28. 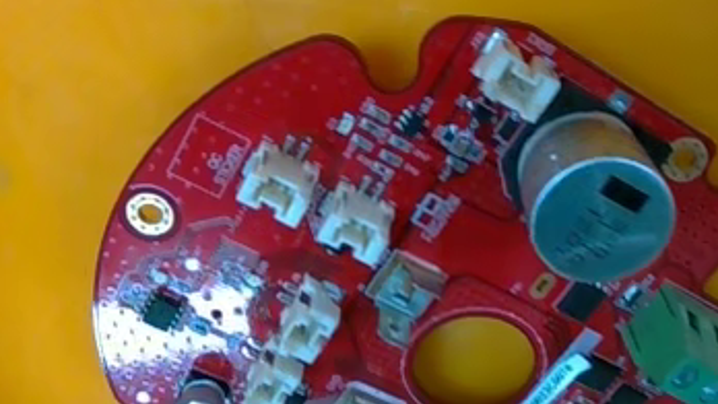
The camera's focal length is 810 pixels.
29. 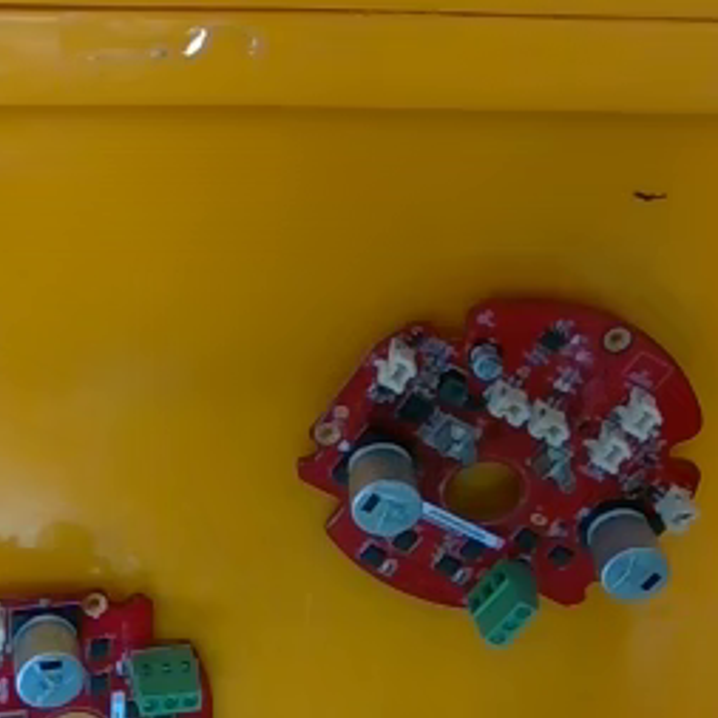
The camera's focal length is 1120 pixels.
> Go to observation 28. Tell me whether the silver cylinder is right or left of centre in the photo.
Right.
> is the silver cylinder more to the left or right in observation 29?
Left.
